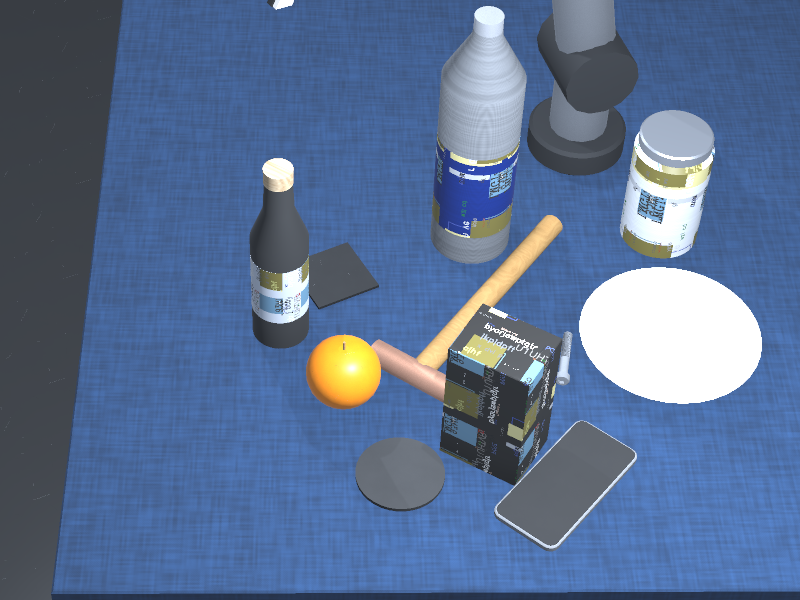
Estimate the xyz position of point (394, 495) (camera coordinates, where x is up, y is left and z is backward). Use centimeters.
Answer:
(-19.2, 0.5, -178.8)

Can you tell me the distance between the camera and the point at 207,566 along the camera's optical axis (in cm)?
172.8

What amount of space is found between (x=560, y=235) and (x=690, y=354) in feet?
0.72

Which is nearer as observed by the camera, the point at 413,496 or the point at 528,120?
the point at 413,496

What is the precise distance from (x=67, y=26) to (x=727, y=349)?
67.70 inches

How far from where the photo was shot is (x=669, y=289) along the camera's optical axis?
77.92 inches

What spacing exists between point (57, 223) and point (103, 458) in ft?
3.85

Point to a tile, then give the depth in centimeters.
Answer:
(337, 276), 198.8 centimeters

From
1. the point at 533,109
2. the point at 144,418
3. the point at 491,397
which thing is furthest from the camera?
the point at 533,109

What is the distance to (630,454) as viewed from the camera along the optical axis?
1.83 metres

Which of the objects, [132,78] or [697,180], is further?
[132,78]

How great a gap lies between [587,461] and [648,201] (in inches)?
12.46

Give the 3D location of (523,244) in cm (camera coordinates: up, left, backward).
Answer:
(6.1, -13.6, -200.2)

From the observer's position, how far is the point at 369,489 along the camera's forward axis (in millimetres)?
1792

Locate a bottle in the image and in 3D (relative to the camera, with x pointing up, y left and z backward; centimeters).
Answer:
(477, 143), at (16.2, -8.0, -188.3)

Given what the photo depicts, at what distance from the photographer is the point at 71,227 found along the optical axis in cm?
291.8

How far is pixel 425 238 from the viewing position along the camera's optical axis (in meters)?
2.04

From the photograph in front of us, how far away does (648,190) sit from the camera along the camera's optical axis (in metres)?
1.96

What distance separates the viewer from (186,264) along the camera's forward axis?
6.552ft
